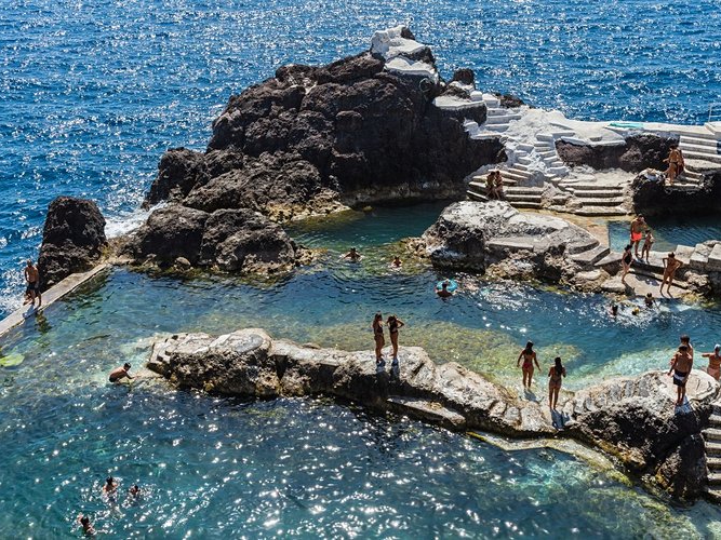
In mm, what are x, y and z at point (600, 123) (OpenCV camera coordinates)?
(14234, -8690, 46650)

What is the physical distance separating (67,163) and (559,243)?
37.7m

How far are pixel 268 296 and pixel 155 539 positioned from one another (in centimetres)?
1484

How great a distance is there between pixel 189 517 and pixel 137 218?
2724 cm

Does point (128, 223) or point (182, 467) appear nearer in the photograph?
point (182, 467)

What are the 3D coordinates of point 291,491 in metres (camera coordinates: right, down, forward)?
(-2.11, 6.78, 23.92)

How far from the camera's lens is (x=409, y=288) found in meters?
35.8

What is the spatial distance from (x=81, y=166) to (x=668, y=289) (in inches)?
1620

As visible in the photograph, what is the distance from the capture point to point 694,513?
2266 cm

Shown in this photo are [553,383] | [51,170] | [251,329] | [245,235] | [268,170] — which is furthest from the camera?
[51,170]

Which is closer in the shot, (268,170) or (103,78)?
(268,170)

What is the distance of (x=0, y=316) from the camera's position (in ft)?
127

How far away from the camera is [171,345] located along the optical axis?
1198 inches

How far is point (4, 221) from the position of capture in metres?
49.0

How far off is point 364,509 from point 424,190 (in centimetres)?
2660

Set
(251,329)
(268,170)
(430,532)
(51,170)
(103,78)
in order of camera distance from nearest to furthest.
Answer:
1. (430,532)
2. (251,329)
3. (268,170)
4. (51,170)
5. (103,78)

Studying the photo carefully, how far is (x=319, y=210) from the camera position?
44884 mm

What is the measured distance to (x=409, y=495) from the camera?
23.6 m

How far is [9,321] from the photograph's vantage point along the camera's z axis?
34559mm

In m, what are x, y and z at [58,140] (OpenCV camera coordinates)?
(-23.82, -10.20, 61.66)

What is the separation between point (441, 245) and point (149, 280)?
14288 mm

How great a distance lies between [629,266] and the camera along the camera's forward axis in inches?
1376

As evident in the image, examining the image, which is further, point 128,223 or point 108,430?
point 128,223
